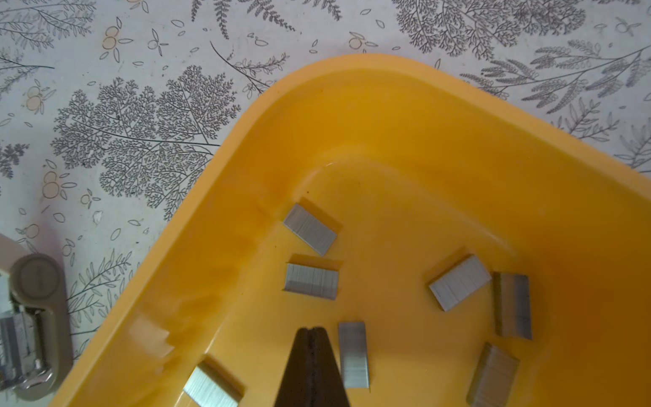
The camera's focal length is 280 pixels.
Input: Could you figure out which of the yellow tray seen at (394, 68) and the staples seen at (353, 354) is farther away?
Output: the staples
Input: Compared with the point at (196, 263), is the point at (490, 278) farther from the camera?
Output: yes
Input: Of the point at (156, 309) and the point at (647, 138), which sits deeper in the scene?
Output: the point at (647, 138)
